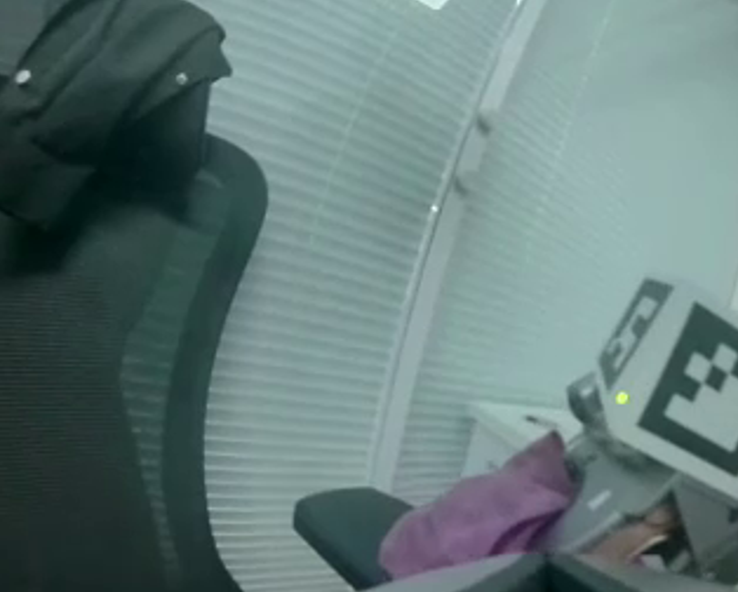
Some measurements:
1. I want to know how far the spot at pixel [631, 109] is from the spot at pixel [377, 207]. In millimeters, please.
606 millimeters
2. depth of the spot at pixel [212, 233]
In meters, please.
0.425 meters
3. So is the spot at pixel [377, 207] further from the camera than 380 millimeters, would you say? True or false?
true
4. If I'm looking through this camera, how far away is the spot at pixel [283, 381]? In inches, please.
20.6 inches
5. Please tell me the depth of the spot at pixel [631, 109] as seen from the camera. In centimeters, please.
61.5 centimeters
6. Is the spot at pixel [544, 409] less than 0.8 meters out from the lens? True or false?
true
